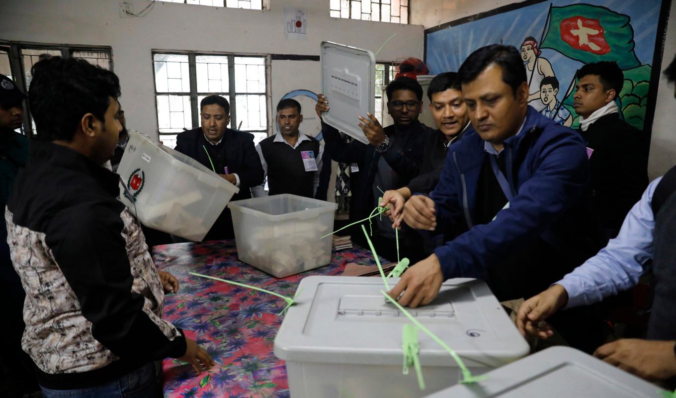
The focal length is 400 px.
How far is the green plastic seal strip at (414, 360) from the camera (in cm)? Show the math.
Edges: (412, 323), (420, 389)
Physical size ~ 10.3 cm
Apparent size = sqrt((420 - 412)**2 + (389 - 323)**2) = 66 px
Distance = focal length * physical size / apparent size = 400 * 10.3 / 66 = 62.4 cm
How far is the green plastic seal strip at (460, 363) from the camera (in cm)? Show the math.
Edges: (383, 292), (477, 382)
Physical size ~ 19.6 cm
Apparent size = sqrt((477 - 383)**2 + (382 - 292)**2) = 130 px
Distance = focal length * physical size / apparent size = 400 * 19.6 / 130 = 60.3 cm
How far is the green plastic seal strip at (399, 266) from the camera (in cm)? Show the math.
Edges: (407, 258), (389, 278)
Physical size ~ 6.4 cm
Apparent size = sqrt((407 - 389)**2 + (278 - 258)**2) = 27 px
Distance = focal length * physical size / apparent size = 400 * 6.4 / 27 = 94.8 cm
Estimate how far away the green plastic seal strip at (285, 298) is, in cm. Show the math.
Edges: (189, 272), (290, 307)
Physical size ~ 21.2 cm
Apparent size = sqrt((290 - 189)**2 + (307 - 272)**2) = 107 px
Distance = focal length * physical size / apparent size = 400 * 21.2 / 107 = 79.3 cm
